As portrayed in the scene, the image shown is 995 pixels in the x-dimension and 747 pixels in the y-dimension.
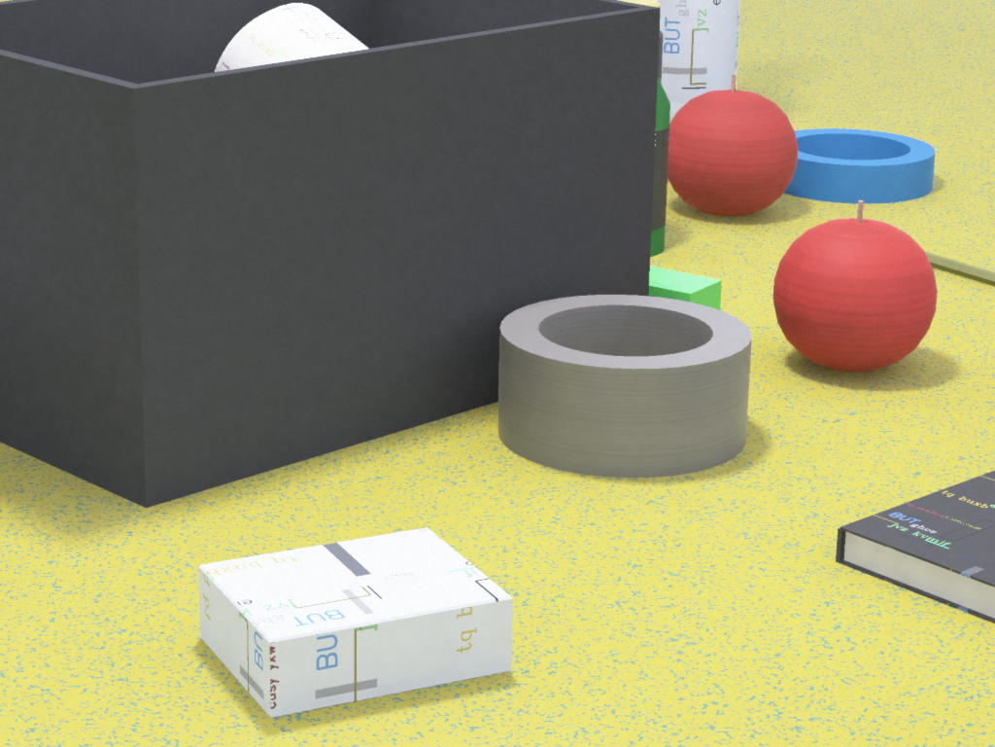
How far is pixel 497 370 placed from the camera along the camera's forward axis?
3.511 feet

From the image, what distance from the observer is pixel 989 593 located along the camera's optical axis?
0.852 metres

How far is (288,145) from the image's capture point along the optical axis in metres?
0.950

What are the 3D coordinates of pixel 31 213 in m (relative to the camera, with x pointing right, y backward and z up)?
(-0.190, -0.957, 0.065)

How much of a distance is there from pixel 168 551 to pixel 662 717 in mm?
225

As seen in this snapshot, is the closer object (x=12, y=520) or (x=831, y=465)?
(x=12, y=520)

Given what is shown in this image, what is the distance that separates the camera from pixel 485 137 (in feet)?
3.377

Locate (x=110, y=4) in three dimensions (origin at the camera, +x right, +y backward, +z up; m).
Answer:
(-0.182, -1.108, 0.174)

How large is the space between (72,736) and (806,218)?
0.761 m

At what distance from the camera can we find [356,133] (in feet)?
3.198

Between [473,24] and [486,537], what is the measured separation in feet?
1.139

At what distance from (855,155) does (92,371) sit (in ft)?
2.349

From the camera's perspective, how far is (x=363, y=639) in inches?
30.45

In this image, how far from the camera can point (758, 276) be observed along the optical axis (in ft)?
4.216

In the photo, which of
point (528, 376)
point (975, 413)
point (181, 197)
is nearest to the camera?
point (181, 197)

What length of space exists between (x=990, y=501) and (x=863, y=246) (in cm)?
20.2

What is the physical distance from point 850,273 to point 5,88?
39.4 centimetres

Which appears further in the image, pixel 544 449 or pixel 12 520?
pixel 544 449

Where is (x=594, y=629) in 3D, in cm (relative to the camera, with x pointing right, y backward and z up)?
(3.4, -83.9, -9.1)

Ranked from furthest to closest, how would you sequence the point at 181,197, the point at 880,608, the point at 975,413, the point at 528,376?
the point at 975,413 > the point at 528,376 > the point at 181,197 > the point at 880,608

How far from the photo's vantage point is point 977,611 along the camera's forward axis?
33.77 inches

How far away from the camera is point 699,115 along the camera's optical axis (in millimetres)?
1380
